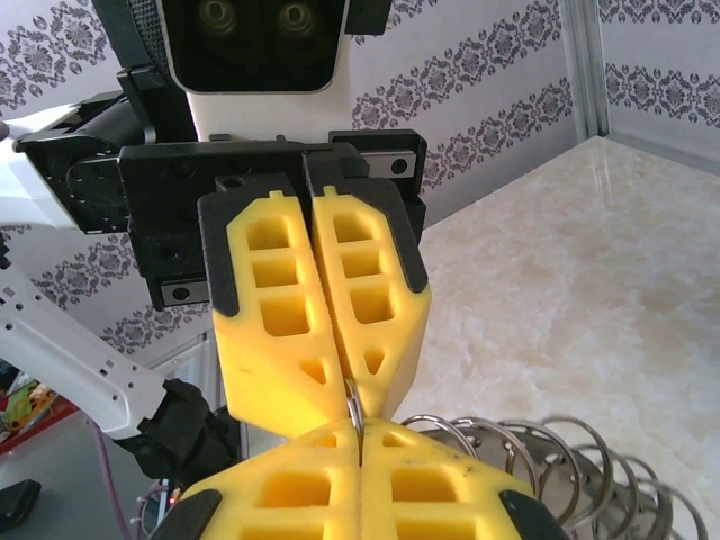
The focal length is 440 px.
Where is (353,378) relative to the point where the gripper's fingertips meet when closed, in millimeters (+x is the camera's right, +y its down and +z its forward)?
(-2, -13, 2)

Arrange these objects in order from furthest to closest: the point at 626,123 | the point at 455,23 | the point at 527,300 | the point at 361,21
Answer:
the point at 626,123
the point at 455,23
the point at 527,300
the point at 361,21

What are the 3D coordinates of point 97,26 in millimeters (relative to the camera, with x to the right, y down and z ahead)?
(-338, -319, 563)

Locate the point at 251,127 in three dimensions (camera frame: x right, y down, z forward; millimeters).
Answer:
(-36, -49, 146)

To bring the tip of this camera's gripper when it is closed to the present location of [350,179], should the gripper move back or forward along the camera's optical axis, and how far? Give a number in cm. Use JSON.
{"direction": "forward", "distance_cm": 3.4}

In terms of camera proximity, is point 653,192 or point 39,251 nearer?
point 653,192

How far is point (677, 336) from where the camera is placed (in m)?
0.435

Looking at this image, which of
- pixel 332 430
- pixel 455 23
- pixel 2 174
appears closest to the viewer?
pixel 332 430

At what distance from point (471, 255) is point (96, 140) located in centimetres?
54.2

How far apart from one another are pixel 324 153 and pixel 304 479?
95 millimetres

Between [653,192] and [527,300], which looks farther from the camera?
[653,192]

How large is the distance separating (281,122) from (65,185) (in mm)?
139

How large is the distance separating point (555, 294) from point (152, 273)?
1.643ft

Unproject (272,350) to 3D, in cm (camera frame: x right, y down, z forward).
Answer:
(-1.9, 1.6, 9.5)

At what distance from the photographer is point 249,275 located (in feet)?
0.341

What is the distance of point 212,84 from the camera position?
0.123 metres

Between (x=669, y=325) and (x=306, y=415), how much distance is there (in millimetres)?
483

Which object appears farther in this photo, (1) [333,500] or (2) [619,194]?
(2) [619,194]

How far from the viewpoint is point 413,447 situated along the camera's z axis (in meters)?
0.077

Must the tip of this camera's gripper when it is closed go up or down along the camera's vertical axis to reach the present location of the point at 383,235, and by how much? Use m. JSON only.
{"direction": "up", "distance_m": 0.046}

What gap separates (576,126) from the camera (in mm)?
806

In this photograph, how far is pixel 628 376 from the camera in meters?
0.428

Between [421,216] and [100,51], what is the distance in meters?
0.610

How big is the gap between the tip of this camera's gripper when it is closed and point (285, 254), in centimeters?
4.7

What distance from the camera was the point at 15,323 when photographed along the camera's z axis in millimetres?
371

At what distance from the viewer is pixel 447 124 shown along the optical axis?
2.429 ft

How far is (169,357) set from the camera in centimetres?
79.2
